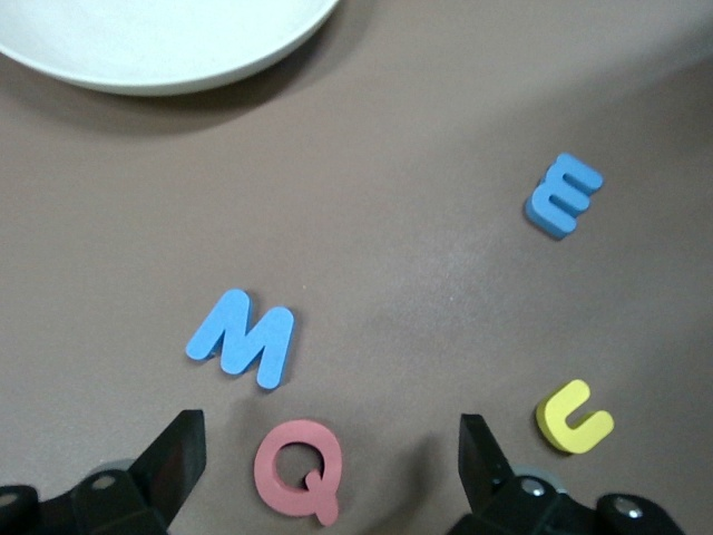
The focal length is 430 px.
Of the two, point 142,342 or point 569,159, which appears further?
point 569,159

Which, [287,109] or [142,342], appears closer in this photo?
[142,342]

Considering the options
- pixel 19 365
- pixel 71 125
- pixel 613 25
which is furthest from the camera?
pixel 613 25

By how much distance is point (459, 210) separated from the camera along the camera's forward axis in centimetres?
19.9

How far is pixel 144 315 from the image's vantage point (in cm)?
17.5

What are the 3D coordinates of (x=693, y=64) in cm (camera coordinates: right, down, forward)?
(18.3, -11.4, 23.5)

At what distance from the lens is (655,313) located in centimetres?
19.0

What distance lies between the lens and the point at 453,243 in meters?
0.194

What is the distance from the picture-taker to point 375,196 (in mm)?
199

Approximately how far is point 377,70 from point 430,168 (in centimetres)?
6.1

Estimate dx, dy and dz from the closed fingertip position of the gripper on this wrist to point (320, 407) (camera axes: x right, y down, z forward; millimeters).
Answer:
(-5, -9, 5)

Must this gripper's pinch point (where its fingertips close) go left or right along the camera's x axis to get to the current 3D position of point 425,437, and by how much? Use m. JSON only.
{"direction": "right", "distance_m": 0.036}

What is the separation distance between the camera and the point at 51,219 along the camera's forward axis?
7.28 inches

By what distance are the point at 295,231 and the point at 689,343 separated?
179mm

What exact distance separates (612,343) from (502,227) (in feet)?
0.224

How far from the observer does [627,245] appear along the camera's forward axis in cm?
19.9

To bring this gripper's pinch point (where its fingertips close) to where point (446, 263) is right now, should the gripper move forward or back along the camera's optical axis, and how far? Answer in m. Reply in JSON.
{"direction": "forward", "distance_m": 0.027}

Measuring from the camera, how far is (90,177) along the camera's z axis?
19.2 cm

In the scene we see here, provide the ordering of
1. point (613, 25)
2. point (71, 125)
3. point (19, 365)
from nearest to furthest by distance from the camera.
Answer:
point (19, 365), point (71, 125), point (613, 25)

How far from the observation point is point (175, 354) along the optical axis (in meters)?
0.172

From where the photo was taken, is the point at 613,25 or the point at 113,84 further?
the point at 613,25

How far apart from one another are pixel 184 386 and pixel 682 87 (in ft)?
0.943

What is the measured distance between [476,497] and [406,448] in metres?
0.043

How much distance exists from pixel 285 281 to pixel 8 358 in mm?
111

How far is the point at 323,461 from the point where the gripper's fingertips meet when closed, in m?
0.010

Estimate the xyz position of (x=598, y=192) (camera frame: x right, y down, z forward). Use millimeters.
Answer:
(115, -39, 207)

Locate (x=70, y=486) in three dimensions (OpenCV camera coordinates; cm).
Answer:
(-10.5, 7.8, 15.5)
